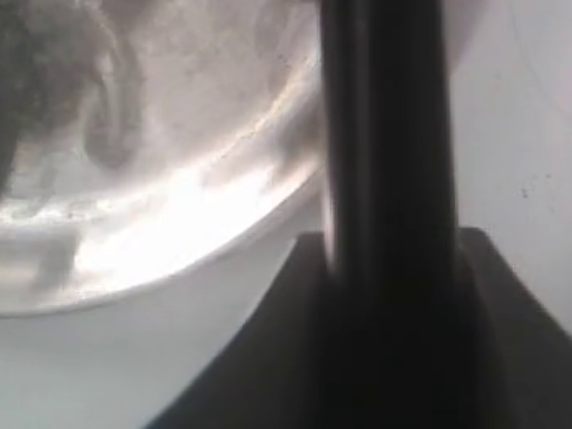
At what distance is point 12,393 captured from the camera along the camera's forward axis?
25.8 cm

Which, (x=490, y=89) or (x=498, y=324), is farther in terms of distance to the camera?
(x=490, y=89)

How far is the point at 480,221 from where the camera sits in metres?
0.218

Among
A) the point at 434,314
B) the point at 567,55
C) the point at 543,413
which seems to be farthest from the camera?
the point at 567,55

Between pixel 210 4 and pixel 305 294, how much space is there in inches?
5.38

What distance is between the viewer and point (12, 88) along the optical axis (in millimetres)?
237

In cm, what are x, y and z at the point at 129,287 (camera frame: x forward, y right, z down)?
(23.9, -4.3, 2.0)

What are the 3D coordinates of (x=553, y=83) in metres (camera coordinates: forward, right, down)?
(0.211, 0.072, -0.035)

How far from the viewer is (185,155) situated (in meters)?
0.229

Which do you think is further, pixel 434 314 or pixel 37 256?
pixel 37 256

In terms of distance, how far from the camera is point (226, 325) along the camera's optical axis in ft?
0.785

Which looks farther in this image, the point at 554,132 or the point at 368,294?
the point at 554,132

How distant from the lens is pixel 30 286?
24.6 cm

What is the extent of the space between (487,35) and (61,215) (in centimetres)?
12.9

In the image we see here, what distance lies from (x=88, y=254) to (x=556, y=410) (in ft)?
0.603

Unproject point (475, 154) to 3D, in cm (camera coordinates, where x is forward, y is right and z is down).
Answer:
(21.7, 5.1, -1.6)

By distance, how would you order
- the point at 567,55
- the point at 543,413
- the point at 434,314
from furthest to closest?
1. the point at 567,55
2. the point at 434,314
3. the point at 543,413

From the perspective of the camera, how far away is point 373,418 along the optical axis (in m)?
0.107

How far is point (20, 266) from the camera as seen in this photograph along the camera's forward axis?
245mm

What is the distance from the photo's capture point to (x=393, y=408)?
10.6cm

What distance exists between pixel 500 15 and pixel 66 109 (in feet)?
0.404

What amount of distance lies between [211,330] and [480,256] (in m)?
0.142
